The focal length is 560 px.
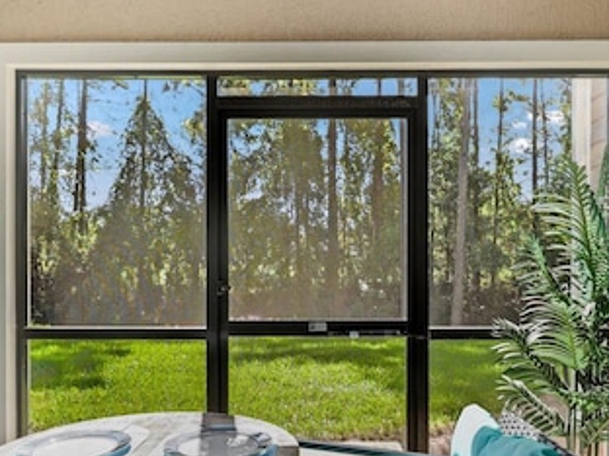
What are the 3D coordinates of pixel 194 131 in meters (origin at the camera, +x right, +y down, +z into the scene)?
(-0.52, -0.44, 2.71)

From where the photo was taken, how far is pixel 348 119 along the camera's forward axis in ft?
8.78

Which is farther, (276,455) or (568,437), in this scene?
(568,437)

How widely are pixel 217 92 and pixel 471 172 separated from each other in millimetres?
1250

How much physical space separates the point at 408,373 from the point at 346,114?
4.13 feet

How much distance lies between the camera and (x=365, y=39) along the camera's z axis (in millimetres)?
2668

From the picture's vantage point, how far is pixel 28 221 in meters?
2.70

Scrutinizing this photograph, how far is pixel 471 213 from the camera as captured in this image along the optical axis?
263 centimetres

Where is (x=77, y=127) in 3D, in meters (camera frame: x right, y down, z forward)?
(-1.08, -0.46, 2.74)

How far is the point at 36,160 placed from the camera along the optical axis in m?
2.73

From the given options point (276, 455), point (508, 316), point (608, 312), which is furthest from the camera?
point (508, 316)

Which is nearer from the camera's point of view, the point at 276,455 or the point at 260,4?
the point at 276,455

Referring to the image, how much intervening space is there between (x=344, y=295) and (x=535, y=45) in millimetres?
1440

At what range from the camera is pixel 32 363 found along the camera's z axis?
2.65 metres

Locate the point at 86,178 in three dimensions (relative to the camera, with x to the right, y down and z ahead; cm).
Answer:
(-103, -22, 271)

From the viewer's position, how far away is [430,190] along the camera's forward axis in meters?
2.65

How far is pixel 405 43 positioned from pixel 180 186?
1.23m

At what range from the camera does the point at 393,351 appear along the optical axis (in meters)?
2.58

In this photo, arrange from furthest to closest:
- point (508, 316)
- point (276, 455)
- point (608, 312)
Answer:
point (508, 316) → point (608, 312) → point (276, 455)

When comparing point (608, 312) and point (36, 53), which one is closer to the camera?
point (608, 312)

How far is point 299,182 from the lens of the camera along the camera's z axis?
8.74 ft

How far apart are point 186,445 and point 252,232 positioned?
1.26 m

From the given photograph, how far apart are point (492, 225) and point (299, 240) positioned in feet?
3.01
